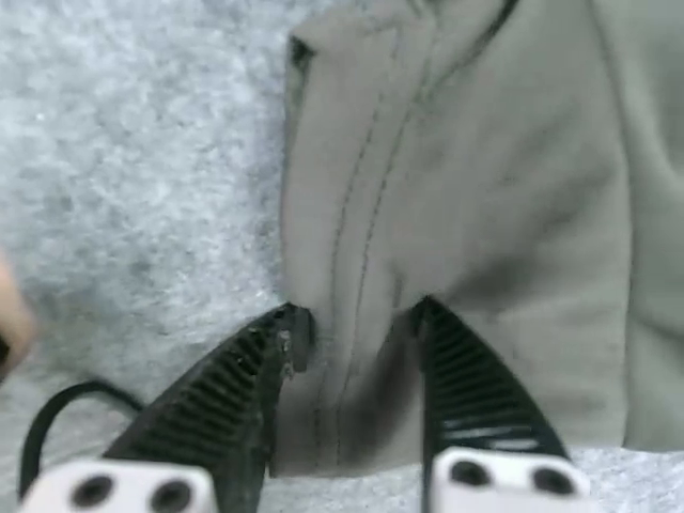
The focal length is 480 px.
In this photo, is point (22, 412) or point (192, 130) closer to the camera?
point (192, 130)

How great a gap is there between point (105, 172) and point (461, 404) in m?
0.080

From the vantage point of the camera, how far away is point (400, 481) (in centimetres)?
15.6

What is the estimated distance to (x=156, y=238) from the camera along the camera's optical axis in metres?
0.102

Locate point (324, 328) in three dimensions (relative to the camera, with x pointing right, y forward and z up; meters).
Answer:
(-0.003, 0.119, -0.019)

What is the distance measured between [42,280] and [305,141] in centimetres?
6.1

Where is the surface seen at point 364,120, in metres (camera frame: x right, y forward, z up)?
(0.006, 0.099, 0.026)

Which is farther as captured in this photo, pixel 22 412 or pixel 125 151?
pixel 22 412

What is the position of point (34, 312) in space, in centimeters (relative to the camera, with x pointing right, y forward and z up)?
(-6.4, 10.4, -1.3)

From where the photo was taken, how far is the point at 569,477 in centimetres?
7.5

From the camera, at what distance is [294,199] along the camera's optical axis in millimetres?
103

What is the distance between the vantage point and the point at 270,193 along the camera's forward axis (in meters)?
0.102

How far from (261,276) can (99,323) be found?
37mm

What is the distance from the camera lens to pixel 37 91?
3.36 inches

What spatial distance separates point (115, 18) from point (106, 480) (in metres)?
0.075

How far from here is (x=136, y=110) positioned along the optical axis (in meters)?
0.090

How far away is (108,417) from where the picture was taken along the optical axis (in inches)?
4.73

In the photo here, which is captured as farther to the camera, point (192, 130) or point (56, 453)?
point (56, 453)

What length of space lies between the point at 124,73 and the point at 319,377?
0.083m

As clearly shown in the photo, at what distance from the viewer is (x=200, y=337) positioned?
0.115 meters

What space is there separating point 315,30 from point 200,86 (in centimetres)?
2.4
